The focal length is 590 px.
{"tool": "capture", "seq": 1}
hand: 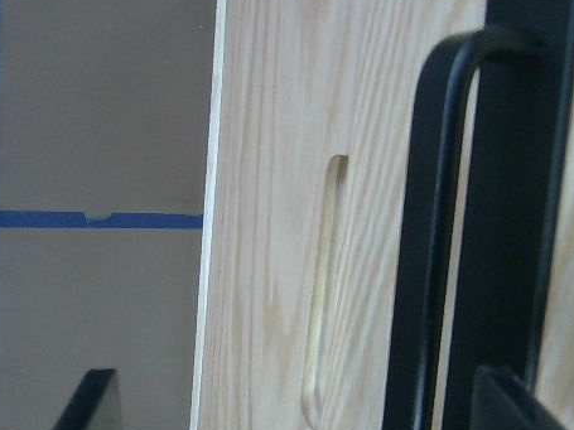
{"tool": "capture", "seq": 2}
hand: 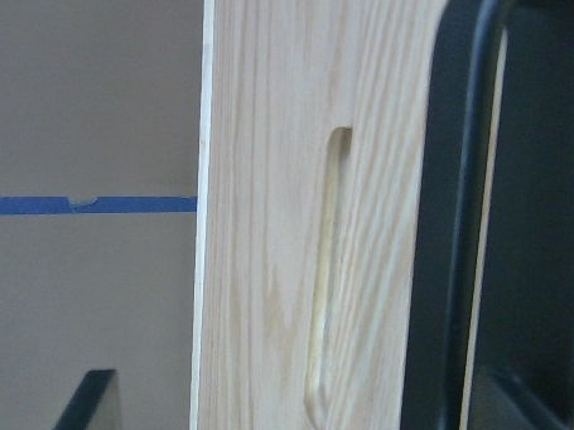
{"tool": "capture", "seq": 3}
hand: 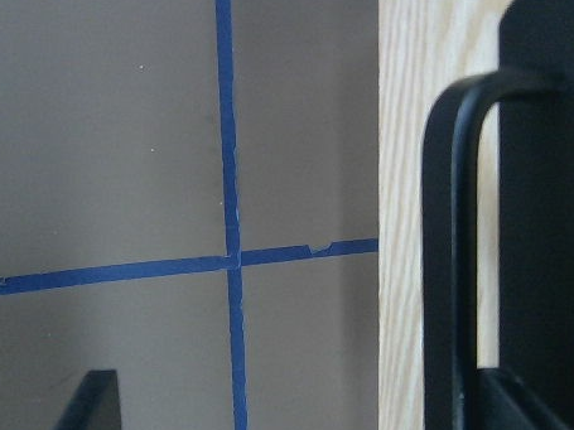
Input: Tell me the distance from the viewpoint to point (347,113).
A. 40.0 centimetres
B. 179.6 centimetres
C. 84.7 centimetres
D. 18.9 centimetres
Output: A
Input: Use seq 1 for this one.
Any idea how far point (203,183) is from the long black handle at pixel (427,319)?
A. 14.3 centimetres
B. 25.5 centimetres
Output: B
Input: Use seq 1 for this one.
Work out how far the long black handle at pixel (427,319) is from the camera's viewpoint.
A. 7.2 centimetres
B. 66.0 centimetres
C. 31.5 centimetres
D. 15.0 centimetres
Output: D
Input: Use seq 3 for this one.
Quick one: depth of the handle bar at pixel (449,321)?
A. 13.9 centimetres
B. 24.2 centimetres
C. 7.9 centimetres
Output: A
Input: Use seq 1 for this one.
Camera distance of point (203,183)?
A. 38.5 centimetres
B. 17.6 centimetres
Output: A
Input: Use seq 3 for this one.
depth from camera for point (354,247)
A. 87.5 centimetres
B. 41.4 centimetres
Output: B
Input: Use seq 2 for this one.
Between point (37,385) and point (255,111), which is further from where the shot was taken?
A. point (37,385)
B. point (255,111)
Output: A
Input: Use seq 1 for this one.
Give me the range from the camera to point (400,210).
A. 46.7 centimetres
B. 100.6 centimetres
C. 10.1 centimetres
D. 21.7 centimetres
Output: D
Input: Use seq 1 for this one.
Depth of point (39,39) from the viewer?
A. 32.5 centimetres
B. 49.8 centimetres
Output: A
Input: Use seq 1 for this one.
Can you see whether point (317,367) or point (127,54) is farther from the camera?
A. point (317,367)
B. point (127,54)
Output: B
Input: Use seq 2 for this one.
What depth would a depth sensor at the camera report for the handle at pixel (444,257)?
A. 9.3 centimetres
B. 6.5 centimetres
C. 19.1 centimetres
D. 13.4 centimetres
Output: D
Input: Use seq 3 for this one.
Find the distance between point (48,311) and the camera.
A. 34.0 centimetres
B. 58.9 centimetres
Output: A
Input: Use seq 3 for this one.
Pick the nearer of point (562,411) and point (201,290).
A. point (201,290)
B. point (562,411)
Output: B
